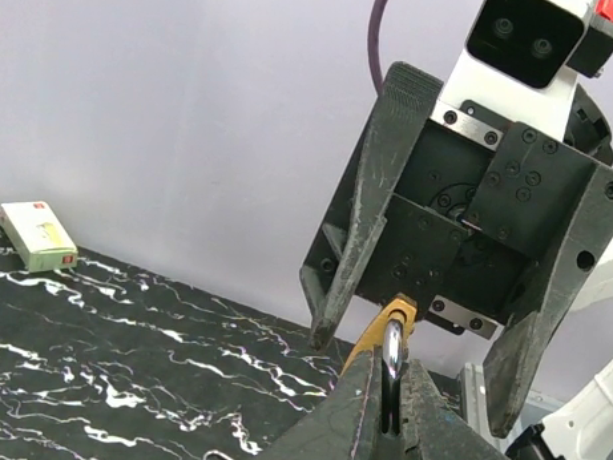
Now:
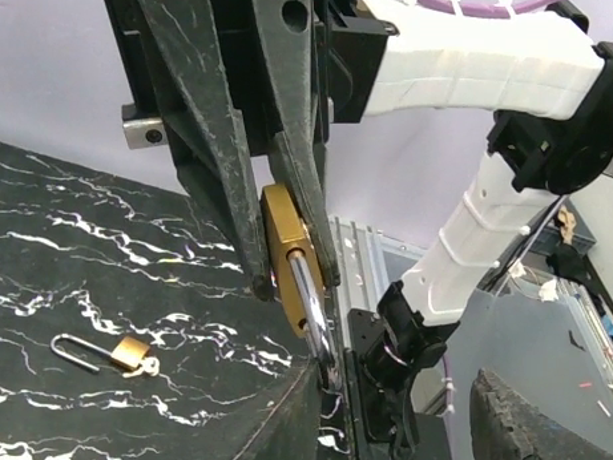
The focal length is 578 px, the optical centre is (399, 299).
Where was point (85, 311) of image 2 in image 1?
[236, 432]
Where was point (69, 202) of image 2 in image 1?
[238, 338]
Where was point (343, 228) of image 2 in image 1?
[479, 375]
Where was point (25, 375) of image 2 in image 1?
out of view
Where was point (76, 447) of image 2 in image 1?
out of view
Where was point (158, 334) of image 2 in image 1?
out of view
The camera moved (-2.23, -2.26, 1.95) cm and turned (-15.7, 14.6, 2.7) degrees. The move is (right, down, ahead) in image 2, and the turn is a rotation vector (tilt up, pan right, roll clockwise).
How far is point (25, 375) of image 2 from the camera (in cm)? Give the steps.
Match in image 1: out of view, so can't triangulate
Depth by eye ≈ 50.9 cm
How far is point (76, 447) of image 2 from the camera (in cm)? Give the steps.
Match in image 1: out of view, so can't triangulate
Depth by eye ≈ 49.2 cm
